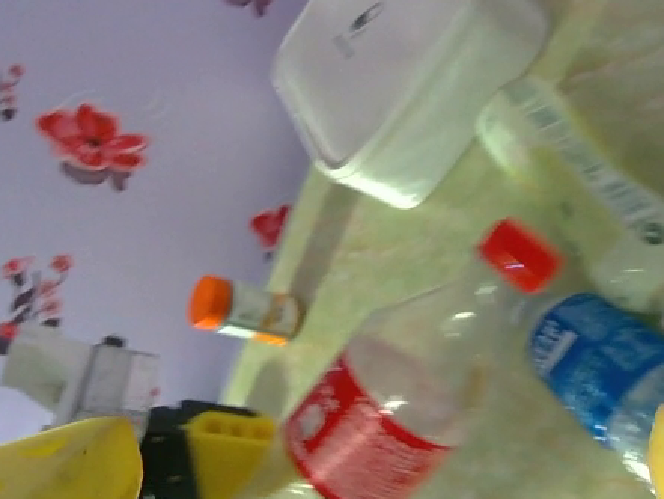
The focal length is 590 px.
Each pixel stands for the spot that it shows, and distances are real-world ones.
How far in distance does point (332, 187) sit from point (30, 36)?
0.35 metres

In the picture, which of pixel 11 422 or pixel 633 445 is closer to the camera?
pixel 633 445

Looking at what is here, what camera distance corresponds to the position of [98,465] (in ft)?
0.29

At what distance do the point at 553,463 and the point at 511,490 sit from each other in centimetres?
3.8

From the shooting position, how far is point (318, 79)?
56.9cm

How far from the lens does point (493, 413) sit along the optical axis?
421 millimetres

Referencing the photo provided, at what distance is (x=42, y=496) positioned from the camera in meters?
0.07

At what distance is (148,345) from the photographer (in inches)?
30.08

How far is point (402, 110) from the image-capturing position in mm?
460

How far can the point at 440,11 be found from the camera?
1.445ft

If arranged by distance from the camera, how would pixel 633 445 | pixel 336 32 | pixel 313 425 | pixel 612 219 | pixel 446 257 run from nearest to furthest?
pixel 313 425 < pixel 633 445 < pixel 612 219 < pixel 446 257 < pixel 336 32

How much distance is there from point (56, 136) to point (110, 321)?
0.742ft

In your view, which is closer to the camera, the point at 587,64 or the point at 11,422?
the point at 587,64

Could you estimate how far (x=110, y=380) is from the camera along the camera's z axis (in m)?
0.22

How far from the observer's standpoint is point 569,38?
1.470ft

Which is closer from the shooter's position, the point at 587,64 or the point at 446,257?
the point at 587,64

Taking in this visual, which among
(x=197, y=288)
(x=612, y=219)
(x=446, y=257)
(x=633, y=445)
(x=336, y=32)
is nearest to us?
(x=633, y=445)

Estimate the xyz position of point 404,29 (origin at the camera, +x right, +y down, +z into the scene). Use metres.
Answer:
(0.060, -0.184, 0.475)

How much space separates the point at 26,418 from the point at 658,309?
67.2cm

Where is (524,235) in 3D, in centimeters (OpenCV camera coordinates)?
(7.4, -0.5, 21.9)

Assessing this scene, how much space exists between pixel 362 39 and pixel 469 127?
13.0 centimetres

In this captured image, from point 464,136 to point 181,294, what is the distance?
438 millimetres

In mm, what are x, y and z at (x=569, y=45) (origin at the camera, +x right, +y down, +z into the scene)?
(191, -163, 446)
